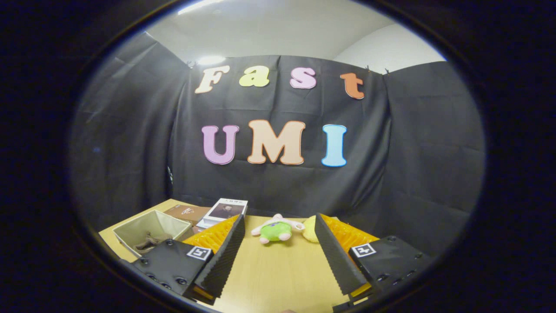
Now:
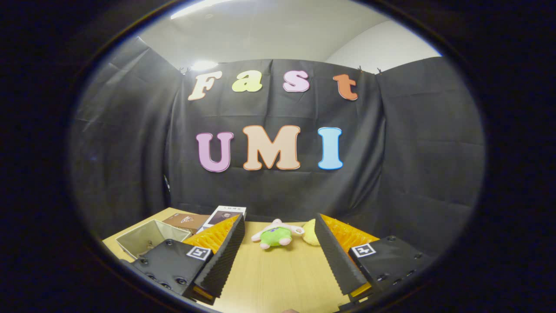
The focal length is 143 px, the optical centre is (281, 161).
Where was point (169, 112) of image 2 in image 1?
[175, 104]
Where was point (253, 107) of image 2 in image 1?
[260, 101]
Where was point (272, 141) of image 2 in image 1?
[277, 135]
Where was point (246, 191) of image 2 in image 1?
[248, 185]
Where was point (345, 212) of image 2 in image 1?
[347, 211]
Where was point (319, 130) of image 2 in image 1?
[324, 127]
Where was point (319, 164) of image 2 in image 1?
[323, 161]
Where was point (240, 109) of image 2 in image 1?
[247, 103]
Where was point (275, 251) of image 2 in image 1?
[274, 246]
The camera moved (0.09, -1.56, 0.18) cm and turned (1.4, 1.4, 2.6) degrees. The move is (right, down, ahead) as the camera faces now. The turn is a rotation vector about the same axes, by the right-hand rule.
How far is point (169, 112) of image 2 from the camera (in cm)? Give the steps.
Match in image 1: (175, 104)
Lens distortion: too large to triangulate
Estimated depth ≈ 82.5 cm
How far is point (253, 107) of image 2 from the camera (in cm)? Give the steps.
Match in image 1: (260, 101)
Lens distortion: too large to triangulate
Estimated depth ≈ 89.6 cm
